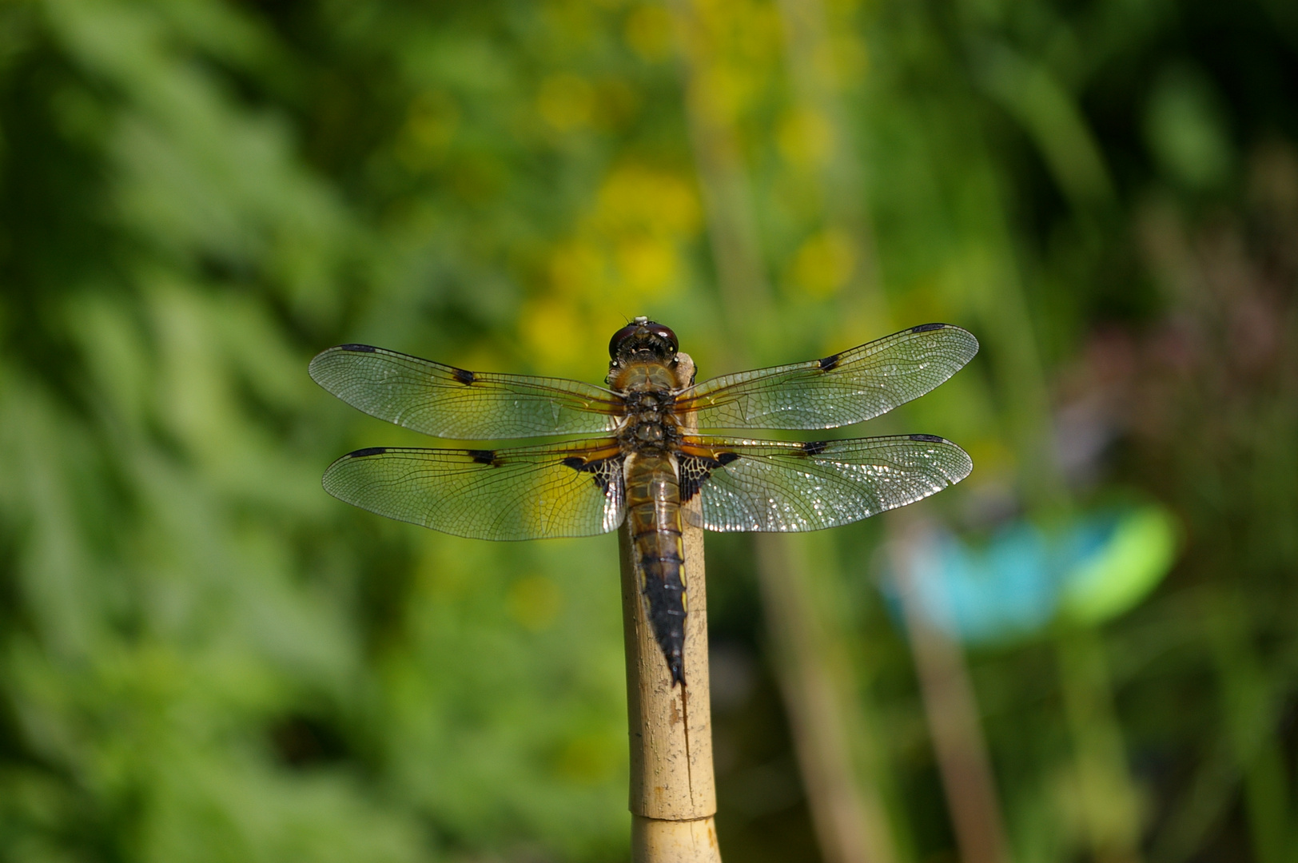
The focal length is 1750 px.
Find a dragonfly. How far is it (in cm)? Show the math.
Pixel: (648, 447)
Endpoints: (326, 472), (949, 441)
Size in pixels = √((949 − 326)² + (472 − 441)²) = 624 px
Physical size ≈ 7.1 cm
Depth = focal length × physical size / size in pixels = 1750 × 7.1 / 624 = 19.9 cm
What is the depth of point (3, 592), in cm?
27.2
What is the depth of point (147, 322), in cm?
27.5
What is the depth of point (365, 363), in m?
0.202
